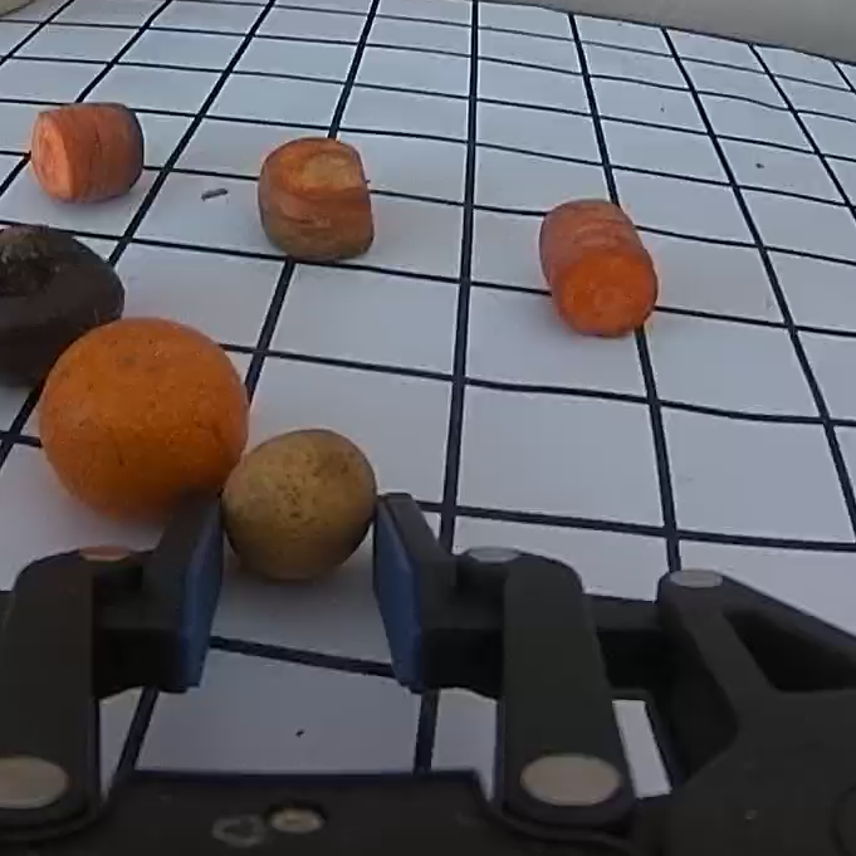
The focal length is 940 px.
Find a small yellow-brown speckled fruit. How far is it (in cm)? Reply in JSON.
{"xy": [303, 492], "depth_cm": 14.0}
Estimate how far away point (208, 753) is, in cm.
14.0
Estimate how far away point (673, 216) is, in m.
0.283
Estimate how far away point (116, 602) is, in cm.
9.7
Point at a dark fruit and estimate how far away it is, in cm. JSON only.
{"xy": [16, 293], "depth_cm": 20.2}
